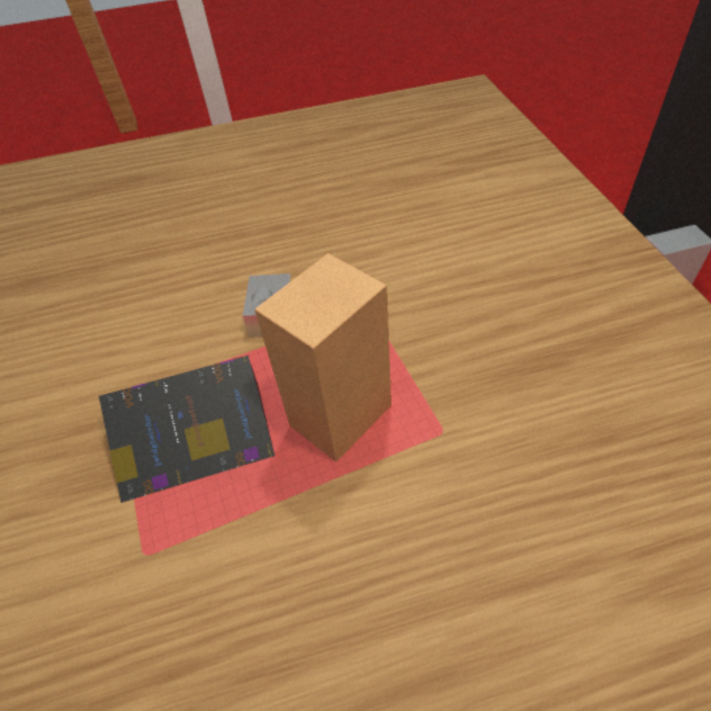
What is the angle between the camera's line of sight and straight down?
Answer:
Approximately 40°
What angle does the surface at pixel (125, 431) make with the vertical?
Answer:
Approximately 61°
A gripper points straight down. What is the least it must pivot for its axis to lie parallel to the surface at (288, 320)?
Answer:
Approximately 89°
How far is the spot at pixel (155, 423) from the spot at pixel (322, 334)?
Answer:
Approximately 25 cm
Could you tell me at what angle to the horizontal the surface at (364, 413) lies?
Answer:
Approximately 90°
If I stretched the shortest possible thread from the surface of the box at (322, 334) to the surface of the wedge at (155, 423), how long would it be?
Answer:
Approximately 2 cm
